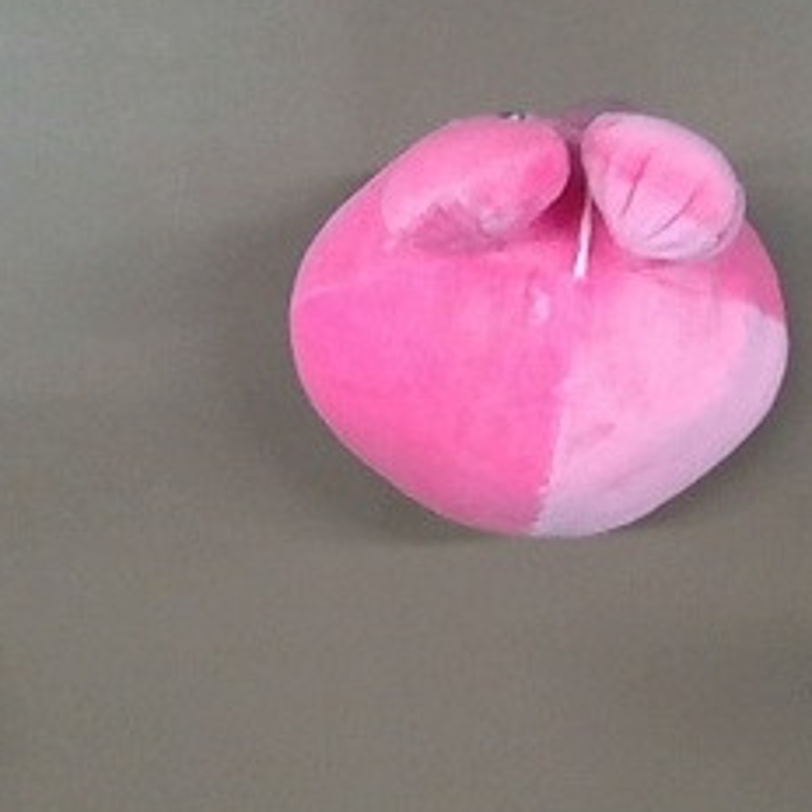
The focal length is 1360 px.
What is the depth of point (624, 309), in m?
0.45
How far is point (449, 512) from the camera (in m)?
0.51
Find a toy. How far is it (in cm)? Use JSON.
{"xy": [540, 327], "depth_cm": 44.9}
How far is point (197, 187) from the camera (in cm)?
58.1
